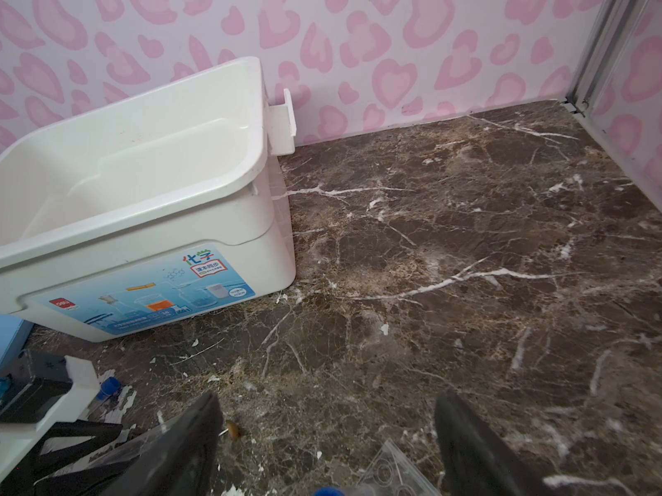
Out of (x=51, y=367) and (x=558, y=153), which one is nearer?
(x=51, y=367)

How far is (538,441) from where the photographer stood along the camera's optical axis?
8.32 inches

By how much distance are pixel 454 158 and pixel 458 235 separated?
13.7 centimetres

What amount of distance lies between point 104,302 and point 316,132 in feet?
1.38

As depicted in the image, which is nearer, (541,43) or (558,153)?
(558,153)

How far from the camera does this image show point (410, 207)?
14.67 inches

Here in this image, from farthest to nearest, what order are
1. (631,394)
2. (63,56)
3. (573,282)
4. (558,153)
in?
(63,56), (558,153), (573,282), (631,394)

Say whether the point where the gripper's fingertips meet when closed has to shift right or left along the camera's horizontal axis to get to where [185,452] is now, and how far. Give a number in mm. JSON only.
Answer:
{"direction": "left", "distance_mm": 35}

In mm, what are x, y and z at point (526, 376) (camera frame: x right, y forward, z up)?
(164, 237, -101)

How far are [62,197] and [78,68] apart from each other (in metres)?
0.26

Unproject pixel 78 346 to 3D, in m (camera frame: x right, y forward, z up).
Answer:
(-0.327, 0.350, -0.120)

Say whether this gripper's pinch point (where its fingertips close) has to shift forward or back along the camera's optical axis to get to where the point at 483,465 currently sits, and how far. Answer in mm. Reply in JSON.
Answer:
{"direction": "back", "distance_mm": 28}

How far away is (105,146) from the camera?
1.181 ft

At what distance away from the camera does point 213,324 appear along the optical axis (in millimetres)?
328

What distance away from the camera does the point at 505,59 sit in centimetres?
44.1

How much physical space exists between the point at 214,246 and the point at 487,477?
0.767ft

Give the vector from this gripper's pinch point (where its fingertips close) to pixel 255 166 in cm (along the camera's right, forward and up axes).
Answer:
(-5.0, 10.0, 10.4)

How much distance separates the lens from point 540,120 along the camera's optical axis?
1.380ft

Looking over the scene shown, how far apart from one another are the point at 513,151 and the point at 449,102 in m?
0.15

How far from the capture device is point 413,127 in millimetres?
476

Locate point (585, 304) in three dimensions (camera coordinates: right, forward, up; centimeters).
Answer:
(23.4, 26.1, -4.8)

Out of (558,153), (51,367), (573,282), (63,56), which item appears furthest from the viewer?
(63,56)

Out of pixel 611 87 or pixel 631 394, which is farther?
pixel 611 87

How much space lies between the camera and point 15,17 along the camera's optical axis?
0.42 m

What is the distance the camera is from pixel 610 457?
199 mm

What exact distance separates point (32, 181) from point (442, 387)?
0.51 m

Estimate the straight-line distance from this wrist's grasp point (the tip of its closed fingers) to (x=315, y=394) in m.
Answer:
0.18
